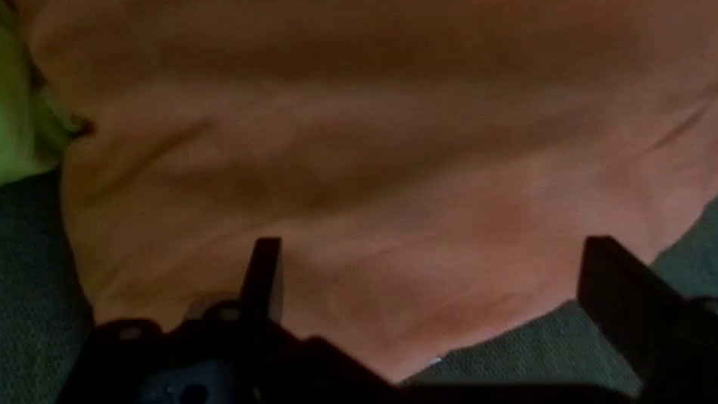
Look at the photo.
please estimate depth for pixel (387, 359)
(in meters)
Answer:
Around 0.213 m.
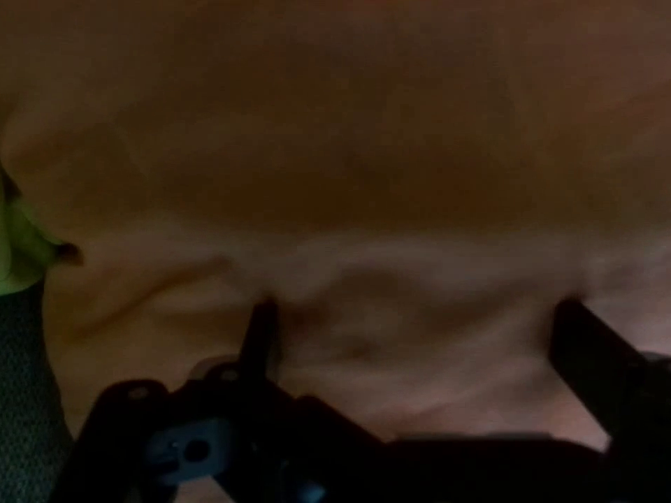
please estimate depth for pixel (628, 176)
(in meters)
Answer:
Around 0.147 m.
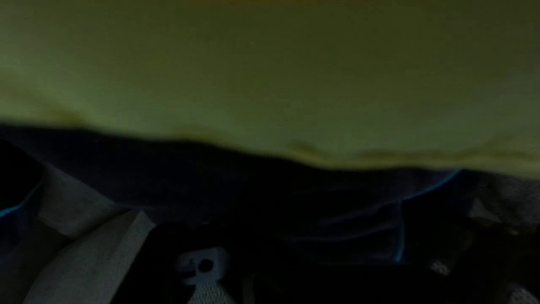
please estimate depth for pixel (146, 218)
(in meters)
Answer:
Around 0.342 m.
